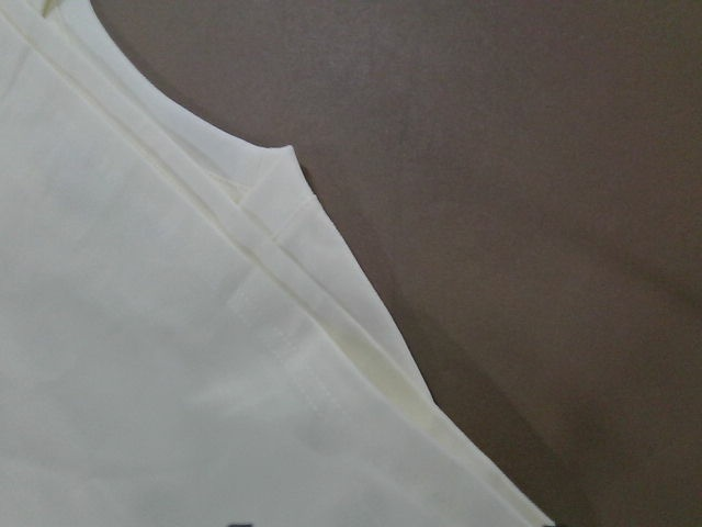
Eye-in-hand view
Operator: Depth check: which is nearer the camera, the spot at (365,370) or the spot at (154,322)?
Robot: The spot at (365,370), I think.
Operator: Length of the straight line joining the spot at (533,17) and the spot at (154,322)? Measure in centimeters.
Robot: It's about 18.8 cm.
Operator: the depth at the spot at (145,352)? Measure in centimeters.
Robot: The spot at (145,352) sits about 20.8 cm away.
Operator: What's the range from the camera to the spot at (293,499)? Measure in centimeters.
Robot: About 18.2 cm from the camera.
